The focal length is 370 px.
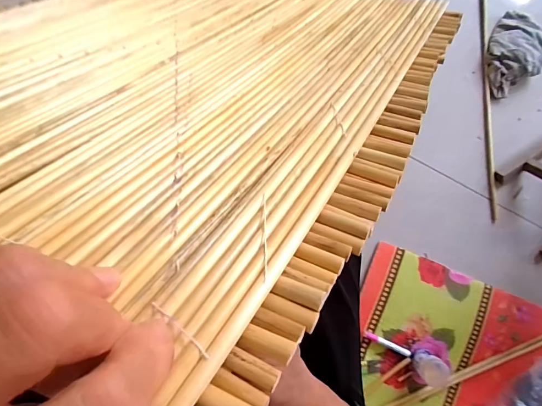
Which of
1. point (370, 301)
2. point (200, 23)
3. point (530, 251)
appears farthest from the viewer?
point (530, 251)

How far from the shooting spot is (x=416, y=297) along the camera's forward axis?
737 mm

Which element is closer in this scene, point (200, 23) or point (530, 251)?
point (200, 23)

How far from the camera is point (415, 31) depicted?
14.80 inches

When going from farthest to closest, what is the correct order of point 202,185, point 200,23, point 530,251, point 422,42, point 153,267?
point 530,251 → point 200,23 → point 422,42 → point 202,185 → point 153,267

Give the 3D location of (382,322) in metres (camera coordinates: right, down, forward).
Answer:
(0.224, 0.240, 0.731)

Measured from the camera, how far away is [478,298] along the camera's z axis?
0.755 m

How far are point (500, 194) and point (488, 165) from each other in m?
0.079

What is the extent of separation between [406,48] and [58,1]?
0.402 m

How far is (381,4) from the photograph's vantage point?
437 mm

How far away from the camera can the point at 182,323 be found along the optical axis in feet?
0.472

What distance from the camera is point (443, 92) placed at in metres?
0.846

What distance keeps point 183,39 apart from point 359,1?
229mm

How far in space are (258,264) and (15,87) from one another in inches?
10.13

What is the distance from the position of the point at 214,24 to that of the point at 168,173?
251mm

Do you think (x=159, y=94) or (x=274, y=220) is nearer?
(x=274, y=220)

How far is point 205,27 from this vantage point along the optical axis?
1.273 ft

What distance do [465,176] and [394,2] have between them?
0.509 metres

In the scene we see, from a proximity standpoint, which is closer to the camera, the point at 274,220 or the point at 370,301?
the point at 274,220

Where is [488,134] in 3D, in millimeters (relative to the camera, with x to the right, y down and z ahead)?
(472, -148, 778)

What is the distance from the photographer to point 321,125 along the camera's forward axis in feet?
0.814

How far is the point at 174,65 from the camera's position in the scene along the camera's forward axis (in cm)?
32.1

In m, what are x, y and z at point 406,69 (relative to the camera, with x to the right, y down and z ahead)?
(0.117, -0.115, 0.311)
